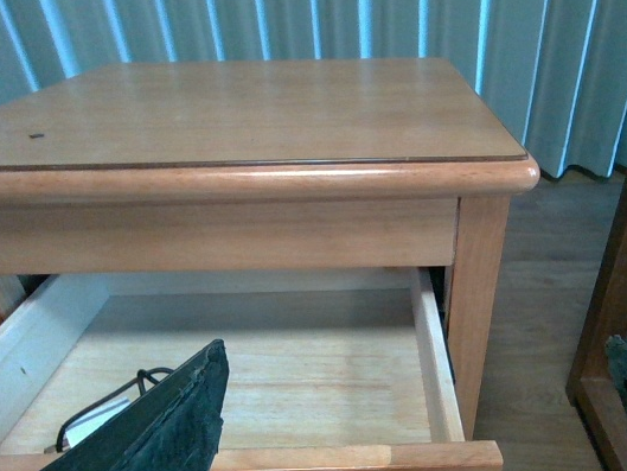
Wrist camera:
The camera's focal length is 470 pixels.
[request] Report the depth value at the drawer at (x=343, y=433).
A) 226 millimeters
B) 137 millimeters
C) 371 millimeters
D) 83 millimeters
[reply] C)
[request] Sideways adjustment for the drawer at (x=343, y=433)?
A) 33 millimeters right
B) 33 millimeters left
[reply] B)
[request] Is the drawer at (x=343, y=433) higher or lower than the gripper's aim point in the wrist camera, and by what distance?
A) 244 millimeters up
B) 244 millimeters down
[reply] B)
